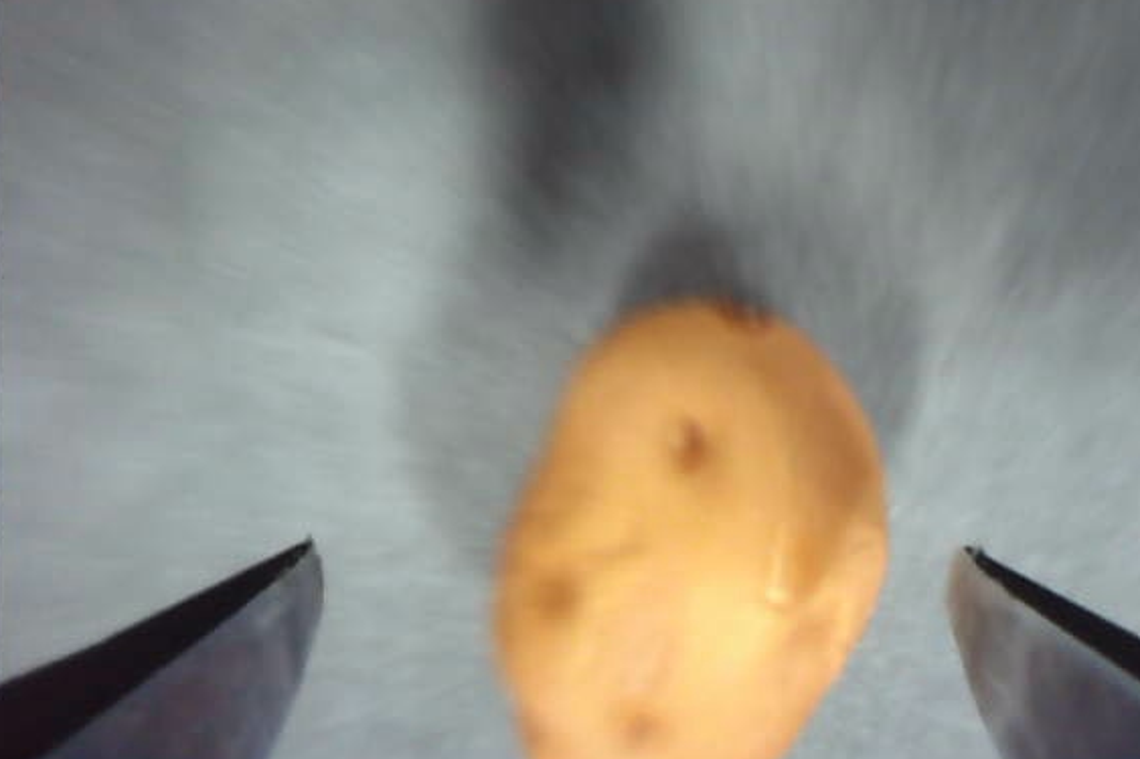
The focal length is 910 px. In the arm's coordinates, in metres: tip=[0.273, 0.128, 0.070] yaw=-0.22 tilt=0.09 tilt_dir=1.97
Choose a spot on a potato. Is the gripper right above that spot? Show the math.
Potato: at (689, 553)
Spot straight below the gripper: (656, 519)
Offset right in the image ~ 0.006 m
Offset up in the image ~ -0.005 m
Image right, in the arm's axes = (cos(yaw), sin(yaw)) = (cos(-0.22), sin(-0.22)) = (0.976, -0.218)
Image up, in the arm's axes = (-sin(yaw), cos(yaw)) = (0.218, 0.976)
Move = offset right * image right + offset up * image up = 0.006 * (0.976, -0.218) + (-0.005) * (0.218, 0.976) = (0.005, -0.006) m
Target = tip + move = (0.273, 0.128) + (0.005, -0.006) = (0.278, 0.122) m
Distance to move = sqrt(0.005**2 + (-0.006)**2) = 0.008 m
Lined up (within 0.02 m)? 0.008 < 0.02, so yes
